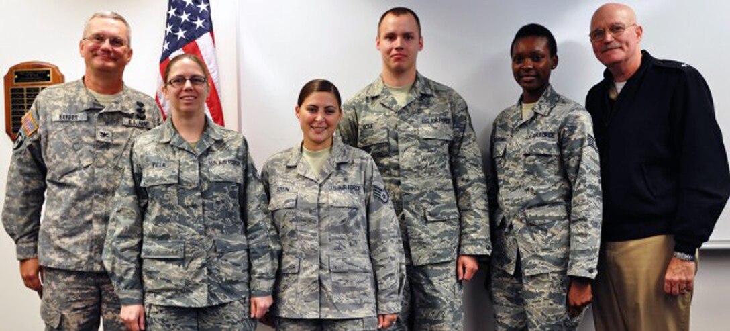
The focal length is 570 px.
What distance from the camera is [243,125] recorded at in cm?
283

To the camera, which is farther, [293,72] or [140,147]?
[293,72]

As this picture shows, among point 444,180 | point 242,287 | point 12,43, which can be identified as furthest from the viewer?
point 12,43

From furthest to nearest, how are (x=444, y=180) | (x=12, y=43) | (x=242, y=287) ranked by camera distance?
1. (x=12, y=43)
2. (x=444, y=180)
3. (x=242, y=287)

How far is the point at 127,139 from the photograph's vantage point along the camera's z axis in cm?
224

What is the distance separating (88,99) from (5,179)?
3.94 ft

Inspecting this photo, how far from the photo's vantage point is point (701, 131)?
219 centimetres

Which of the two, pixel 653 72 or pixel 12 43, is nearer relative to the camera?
pixel 653 72

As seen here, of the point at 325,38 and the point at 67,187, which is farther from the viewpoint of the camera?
the point at 325,38

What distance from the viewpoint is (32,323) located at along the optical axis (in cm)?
305

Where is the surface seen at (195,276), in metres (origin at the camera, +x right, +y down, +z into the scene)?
(-0.59, 0.38, 1.98)

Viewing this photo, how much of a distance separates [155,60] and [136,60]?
0.32ft

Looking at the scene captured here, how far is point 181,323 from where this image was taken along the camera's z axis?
6.47 feet

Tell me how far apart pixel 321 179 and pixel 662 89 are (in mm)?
1425

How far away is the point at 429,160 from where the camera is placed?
2.42 m

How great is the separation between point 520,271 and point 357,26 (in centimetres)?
140

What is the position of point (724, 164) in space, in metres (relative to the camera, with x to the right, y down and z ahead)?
(1.38, -0.01, 2.20)

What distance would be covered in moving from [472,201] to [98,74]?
5.26 ft

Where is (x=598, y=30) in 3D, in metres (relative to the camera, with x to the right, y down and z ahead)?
(0.98, -0.56, 2.39)

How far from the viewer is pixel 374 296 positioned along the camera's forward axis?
2.13 metres

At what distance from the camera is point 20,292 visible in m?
3.06

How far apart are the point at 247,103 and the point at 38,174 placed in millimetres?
975

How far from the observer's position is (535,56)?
2.50 metres
